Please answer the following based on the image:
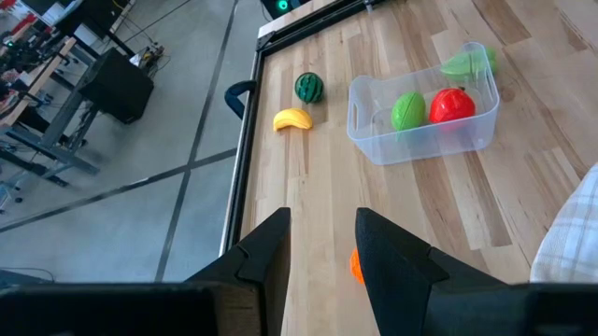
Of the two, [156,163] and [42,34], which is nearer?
[156,163]

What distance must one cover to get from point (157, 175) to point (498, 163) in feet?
8.27

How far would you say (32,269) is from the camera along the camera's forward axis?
2691 millimetres

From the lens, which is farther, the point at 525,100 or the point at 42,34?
the point at 42,34

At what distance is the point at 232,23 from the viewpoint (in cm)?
337.9

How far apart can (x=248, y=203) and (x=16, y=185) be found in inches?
183.05

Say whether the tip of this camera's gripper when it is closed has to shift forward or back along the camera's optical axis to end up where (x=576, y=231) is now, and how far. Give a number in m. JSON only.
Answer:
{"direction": "forward", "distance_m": 0.203}

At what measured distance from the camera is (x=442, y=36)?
1.871 feet

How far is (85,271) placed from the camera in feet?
7.43

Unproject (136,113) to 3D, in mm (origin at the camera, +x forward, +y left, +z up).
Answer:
(3159, 1725, 599)

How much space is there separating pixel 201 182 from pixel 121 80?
5.776 feet

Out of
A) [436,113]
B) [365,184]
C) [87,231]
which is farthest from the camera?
[87,231]

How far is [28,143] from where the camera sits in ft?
8.62

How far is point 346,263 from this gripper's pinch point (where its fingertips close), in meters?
0.35

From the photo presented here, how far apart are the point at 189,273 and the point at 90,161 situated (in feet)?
7.76

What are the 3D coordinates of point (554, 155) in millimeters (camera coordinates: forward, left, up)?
(373, -316, 19)

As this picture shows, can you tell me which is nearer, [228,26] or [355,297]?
[355,297]

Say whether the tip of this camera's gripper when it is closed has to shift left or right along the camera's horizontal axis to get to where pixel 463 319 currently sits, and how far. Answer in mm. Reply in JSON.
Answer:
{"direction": "right", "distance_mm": 17}

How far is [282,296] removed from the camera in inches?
3.41

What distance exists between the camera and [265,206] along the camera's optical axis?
0.57 meters

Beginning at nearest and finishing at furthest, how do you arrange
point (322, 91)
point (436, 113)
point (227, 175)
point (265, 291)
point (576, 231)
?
point (265, 291)
point (576, 231)
point (436, 113)
point (322, 91)
point (227, 175)

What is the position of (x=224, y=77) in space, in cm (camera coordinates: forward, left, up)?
(281.5, 71.2, 87.1)

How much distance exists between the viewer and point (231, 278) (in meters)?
0.06

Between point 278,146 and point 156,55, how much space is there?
3790mm

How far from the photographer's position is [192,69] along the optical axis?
3251 millimetres

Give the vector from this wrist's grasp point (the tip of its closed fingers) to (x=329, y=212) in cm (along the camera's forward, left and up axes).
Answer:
(38.5, -3.6, -5.0)

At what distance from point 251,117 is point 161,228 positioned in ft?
5.59
